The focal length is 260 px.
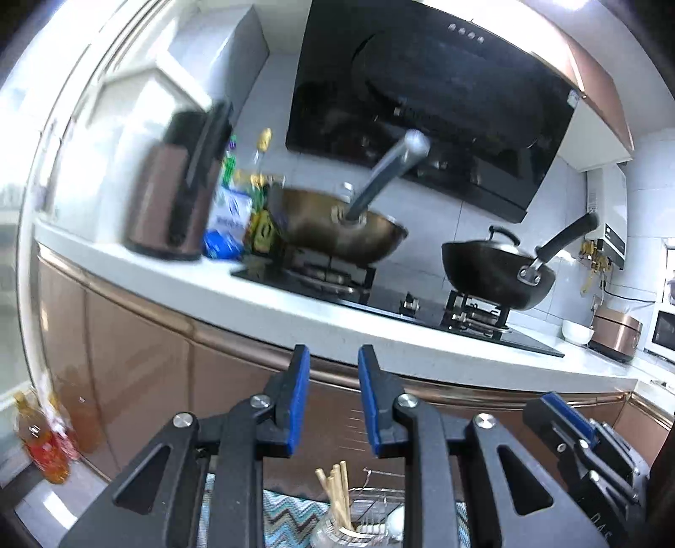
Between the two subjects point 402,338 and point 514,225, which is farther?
point 514,225

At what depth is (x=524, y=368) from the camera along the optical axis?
0.960ft

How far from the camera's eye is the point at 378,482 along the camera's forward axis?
0.328 meters

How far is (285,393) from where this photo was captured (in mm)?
86

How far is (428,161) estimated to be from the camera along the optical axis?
2.426 ft

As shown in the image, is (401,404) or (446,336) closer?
(401,404)

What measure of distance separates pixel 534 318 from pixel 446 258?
0.706 metres

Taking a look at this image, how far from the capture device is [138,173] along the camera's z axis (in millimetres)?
341

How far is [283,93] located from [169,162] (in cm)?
71.8

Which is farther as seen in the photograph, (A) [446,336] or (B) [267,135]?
(B) [267,135]

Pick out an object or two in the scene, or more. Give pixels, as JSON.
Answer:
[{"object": "jar", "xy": [333, 529]}]

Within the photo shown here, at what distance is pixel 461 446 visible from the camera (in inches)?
2.51

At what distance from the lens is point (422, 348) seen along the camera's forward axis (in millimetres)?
290

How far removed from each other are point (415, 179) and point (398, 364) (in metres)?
0.697

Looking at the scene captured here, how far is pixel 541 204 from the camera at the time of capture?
2.685ft

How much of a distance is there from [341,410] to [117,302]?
1.231 ft

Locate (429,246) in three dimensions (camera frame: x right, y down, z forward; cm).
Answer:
(33.2, -13.1, 85.8)

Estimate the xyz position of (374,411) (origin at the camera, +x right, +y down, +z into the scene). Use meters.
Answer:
(0.014, 0.043, 0.079)
